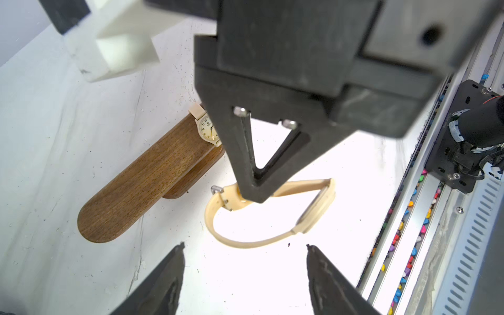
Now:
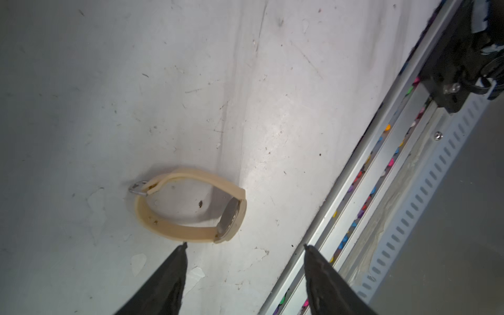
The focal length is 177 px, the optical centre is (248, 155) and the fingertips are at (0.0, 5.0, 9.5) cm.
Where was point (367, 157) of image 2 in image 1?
[399, 224]
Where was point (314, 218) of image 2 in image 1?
[364, 268]
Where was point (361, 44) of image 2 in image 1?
[373, 155]
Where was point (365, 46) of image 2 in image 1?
[376, 156]
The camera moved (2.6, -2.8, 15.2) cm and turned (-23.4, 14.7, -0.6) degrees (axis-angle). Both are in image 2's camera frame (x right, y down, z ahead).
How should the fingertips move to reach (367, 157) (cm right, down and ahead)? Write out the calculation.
Same point in image 1: (399, 224)
Lens distortion: small
With the camera's turn undone = (399, 224) rotated by (23.4, -14.7, 0.6) degrees = (327, 145)
Shift in x = 327 − 367 = -40 px
Pixels from centre = 327 − 248 = 79 px
Depth = (focal length × move right − pixels from centre × move ahead) / shift = (177 × 2.6 − 79 × 15.2) / (-40) = (460.2 − 1200.8) / (-40) = -740.6 / (-40) = 18.5 cm
Right of the camera = (x − centre x) × depth / focal length = (367 − 248) × 18.5 / 177 = 12.4 cm
Down from the camera = (y − centre y) × depth / focal length = (157 − 155) × 18.5 / 177 = 0.2 cm
Offset = (right, down, depth) − fingertips = (12.4, 0.2, 18.5) − (0.0, 5.0, 9.5) = (12.4, -4.8, 9.0) cm
Would closing now pinch that exact spot? no
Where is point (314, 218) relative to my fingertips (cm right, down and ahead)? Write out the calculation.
Same point in image 1: (364, 268)
Lens distortion: small, but non-square pixels can throw off triangulation
Depth ≈ 18.2 cm
Right of the camera ≈ 6.9 cm
Down from the camera ≈ 6.1 cm
Offset = (right, down, depth) − fingertips = (6.9, 6.1, 18.2) − (0.0, 5.0, 9.5) = (6.9, 1.1, 8.7) cm
Would closing now pinch that exact spot? no
